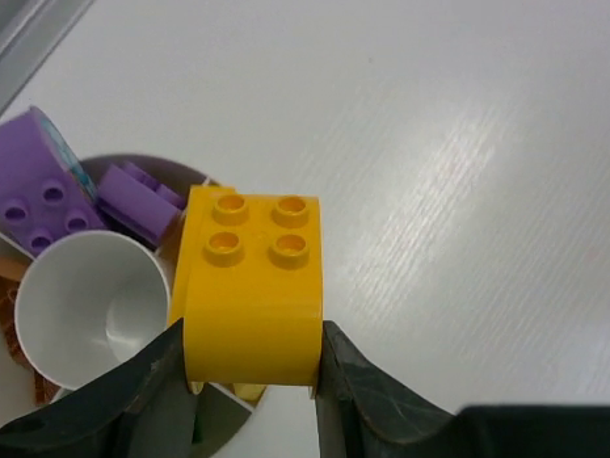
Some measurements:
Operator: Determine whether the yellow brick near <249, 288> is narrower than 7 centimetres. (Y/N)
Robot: Y
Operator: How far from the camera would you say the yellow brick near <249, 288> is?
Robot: The camera is 0.120 metres from the yellow brick near <249, 288>.
